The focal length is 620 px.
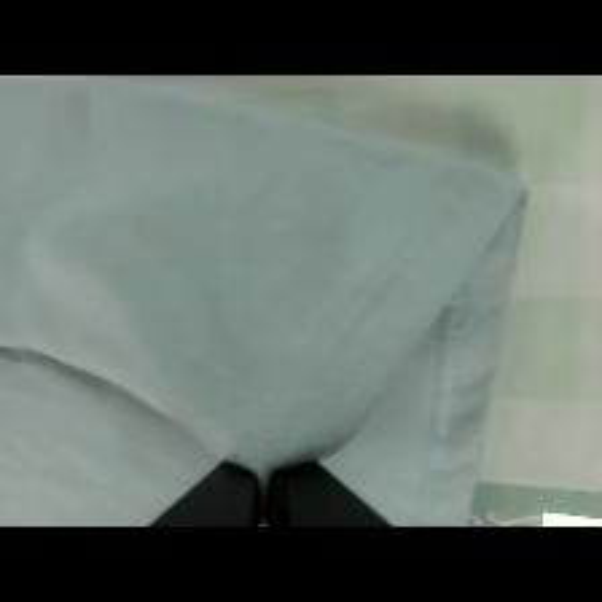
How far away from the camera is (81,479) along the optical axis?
292mm

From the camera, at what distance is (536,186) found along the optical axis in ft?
0.704

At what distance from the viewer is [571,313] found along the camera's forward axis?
226mm

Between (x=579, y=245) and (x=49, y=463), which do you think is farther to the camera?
(x=49, y=463)

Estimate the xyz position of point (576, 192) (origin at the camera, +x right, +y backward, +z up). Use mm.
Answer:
(107, -211, 49)

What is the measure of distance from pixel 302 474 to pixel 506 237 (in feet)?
0.401

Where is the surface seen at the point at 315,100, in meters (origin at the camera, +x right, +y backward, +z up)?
(0.020, -0.225, 0.086)

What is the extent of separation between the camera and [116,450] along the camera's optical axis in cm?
28.5

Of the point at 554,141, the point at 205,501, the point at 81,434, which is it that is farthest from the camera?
the point at 81,434

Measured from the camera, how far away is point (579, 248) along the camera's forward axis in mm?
217

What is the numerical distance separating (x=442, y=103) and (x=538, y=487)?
0.515ft

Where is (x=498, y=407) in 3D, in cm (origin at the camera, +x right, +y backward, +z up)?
(9.5, -24.6, -2.9)

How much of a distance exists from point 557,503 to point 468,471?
0.037 m

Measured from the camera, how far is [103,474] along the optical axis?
0.951 ft

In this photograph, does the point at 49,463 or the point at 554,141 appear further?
the point at 49,463

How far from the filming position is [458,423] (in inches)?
9.76

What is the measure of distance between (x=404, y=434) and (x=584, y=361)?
0.072 meters

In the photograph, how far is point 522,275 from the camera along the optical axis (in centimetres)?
22.6

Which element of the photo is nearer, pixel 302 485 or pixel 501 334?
pixel 302 485

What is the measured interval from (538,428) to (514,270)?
0.216ft

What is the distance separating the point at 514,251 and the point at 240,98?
11.6 centimetres

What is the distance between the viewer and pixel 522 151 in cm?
21.2

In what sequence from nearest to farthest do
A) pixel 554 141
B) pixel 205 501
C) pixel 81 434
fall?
pixel 205 501
pixel 554 141
pixel 81 434
